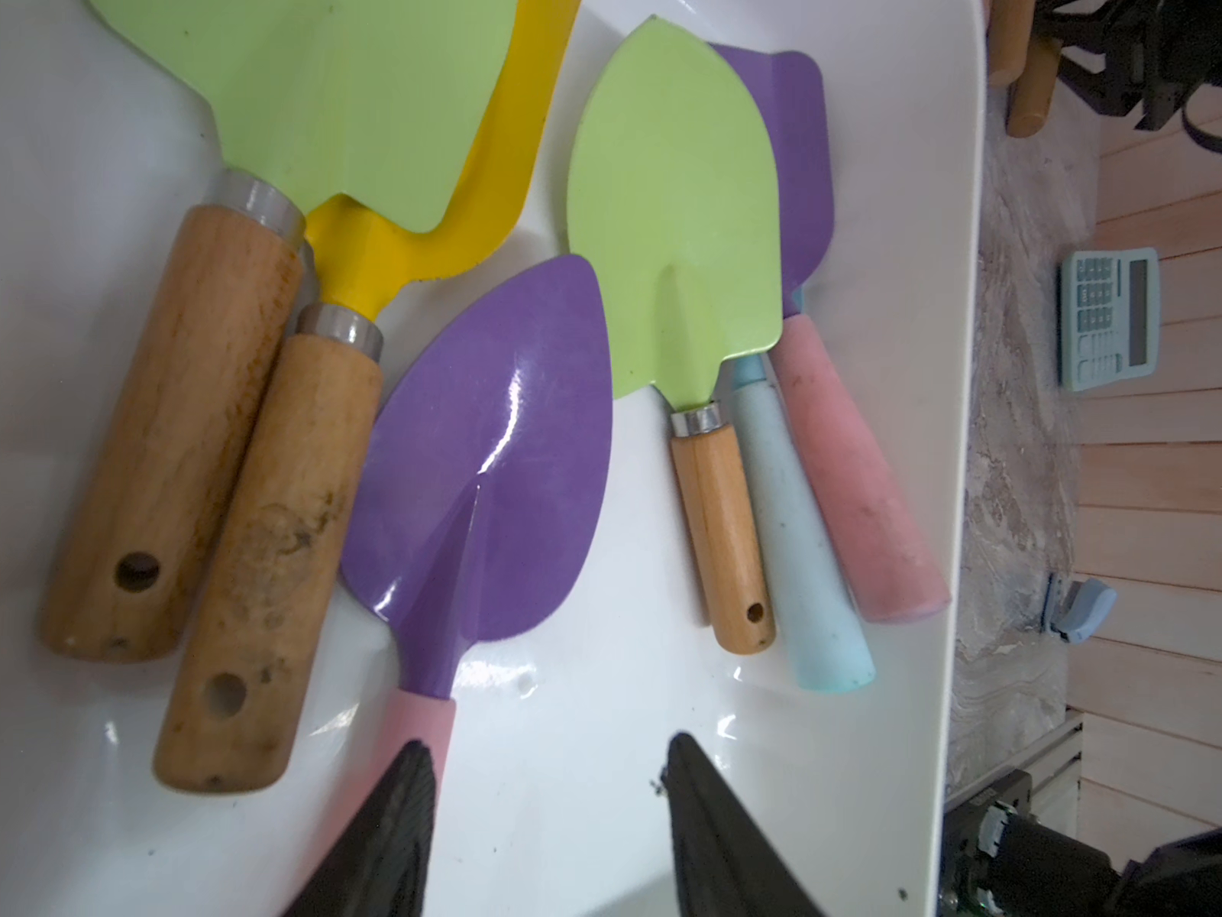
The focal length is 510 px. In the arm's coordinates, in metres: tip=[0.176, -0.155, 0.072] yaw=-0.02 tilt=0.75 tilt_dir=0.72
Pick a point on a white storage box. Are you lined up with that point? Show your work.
White storage box: at (900, 398)
Spot straight below the gripper: (453, 680)
Gap right in the picture: about 0.150 m
Gap up in the picture: about 0.073 m
Picture right, in the arm's axes = (cos(yaw), sin(yaw)) = (cos(-0.02), sin(-0.02)) = (1.000, -0.020)
Picture up, in the arm's axes = (-sin(yaw), cos(yaw)) = (0.020, 1.000)
Move = gap right * picture right + gap up * picture up = 0.150 * (1.000, -0.020) + 0.073 * (0.020, 1.000) = (0.151, 0.070) m
New position = tip + move = (0.176, -0.155) + (0.151, 0.070) = (0.327, -0.085) m
Distance to move = sqrt(0.151^2 + 0.070^2) = 0.166 m
Lined up (within 0.02 m)? 0.166 >= 0.02, so no
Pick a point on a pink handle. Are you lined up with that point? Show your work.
Pink handle: at (428, 725)
Spot straight below the gripper: (453, 680)
Gap right in the picture: about -0.007 m
Gap up in the picture: about -0.009 m
Picture right, in the arm's axes = (cos(yaw), sin(yaw)) = (cos(-0.02), sin(-0.02)) = (1.000, -0.020)
Picture up, in the arm's axes = (-sin(yaw), cos(yaw)) = (0.020, 1.000)
Move = gap right * picture right + gap up * picture up = -0.007 * (1.000, -0.020) + (-0.009) * (0.020, 1.000) = (-0.007, -0.009) m
New position = tip + move = (0.176, -0.155) + (-0.007, -0.009) = (0.169, -0.164) m
Distance to move = sqrt((-0.007)^2 + (-0.009)^2) = 0.011 m
Lined up (within 0.02 m)? 0.011 < 0.02, so yes
